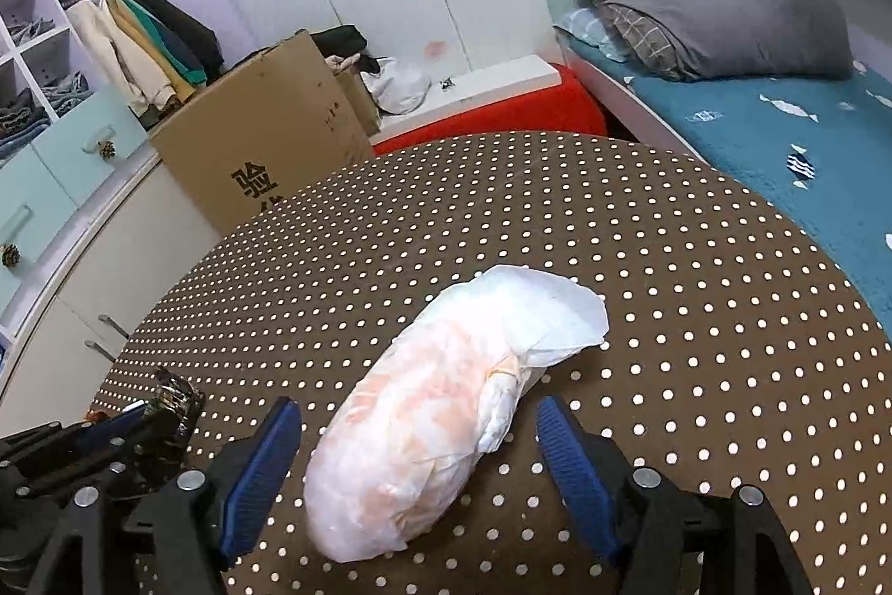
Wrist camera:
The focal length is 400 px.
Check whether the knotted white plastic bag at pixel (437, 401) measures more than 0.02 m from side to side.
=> Yes.
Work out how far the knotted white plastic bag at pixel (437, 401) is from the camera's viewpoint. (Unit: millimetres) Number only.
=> 105
